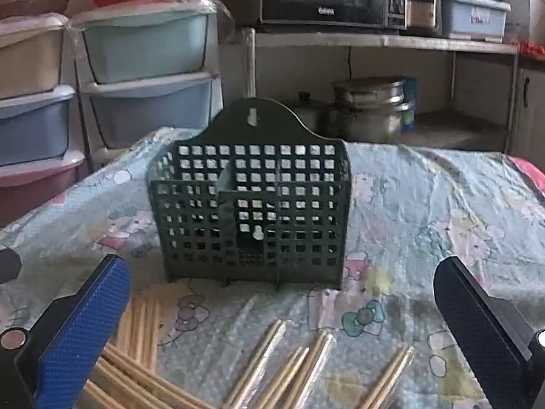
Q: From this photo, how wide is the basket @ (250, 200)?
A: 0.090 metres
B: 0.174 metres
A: B
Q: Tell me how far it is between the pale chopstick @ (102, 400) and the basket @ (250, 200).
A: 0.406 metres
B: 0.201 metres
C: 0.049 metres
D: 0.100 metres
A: B
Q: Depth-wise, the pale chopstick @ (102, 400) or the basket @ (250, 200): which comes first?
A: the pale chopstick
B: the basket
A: A
